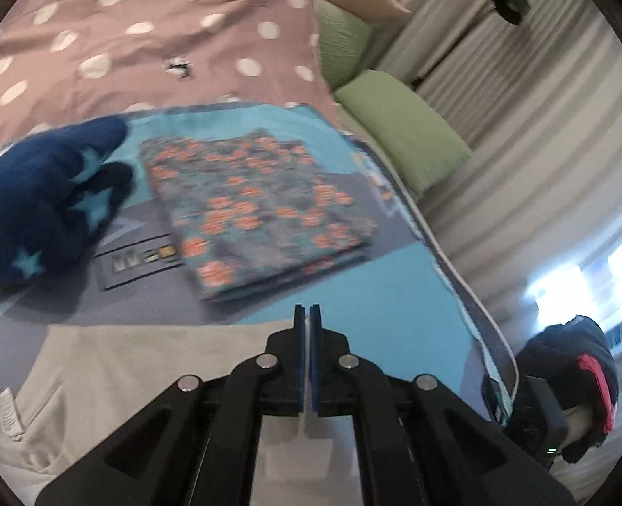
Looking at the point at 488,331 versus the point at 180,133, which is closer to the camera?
the point at 180,133

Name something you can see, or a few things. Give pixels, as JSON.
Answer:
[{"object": "window", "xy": [583, 290]}]

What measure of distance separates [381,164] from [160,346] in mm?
645

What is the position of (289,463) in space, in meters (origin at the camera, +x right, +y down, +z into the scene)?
(-0.014, 0.149, 0.132)

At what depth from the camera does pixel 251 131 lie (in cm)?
40.1

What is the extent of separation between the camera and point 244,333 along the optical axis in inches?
6.70

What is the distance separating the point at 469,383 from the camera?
0.336 m

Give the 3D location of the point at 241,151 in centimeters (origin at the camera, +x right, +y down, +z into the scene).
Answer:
(-9.7, -14.2, 32.5)

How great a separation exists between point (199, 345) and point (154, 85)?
498 mm

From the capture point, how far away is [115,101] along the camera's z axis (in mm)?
284

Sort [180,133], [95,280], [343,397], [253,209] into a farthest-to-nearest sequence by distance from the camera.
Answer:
[180,133] > [253,209] > [95,280] > [343,397]

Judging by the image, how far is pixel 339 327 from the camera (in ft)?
0.752

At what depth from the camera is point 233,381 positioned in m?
0.068

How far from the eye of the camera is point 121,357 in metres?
0.120

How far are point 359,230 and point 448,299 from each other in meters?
0.296

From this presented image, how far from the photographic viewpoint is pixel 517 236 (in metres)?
0.809

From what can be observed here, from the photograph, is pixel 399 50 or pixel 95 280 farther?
pixel 399 50

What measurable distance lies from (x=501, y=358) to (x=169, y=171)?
801 mm
